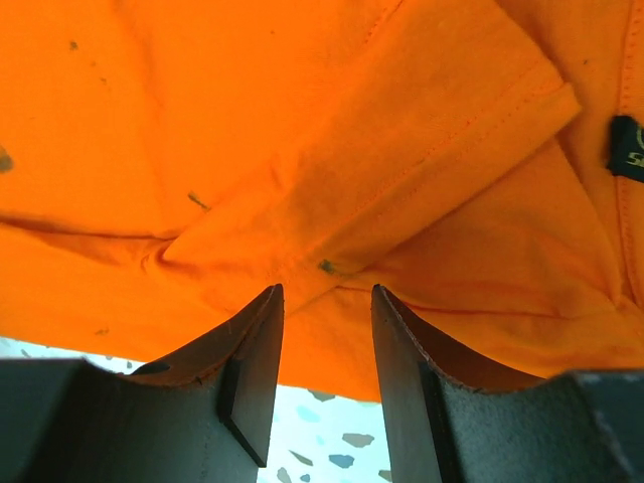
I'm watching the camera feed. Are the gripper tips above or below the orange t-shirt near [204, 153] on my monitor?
In the shot, the gripper tips are below the orange t-shirt near [204, 153].
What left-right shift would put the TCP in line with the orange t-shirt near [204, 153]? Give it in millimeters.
55 mm left or so.
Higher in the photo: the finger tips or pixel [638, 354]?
The finger tips are higher in the photo.
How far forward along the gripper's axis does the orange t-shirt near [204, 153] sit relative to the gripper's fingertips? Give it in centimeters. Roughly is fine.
Roughly 6 cm ahead of the tips.
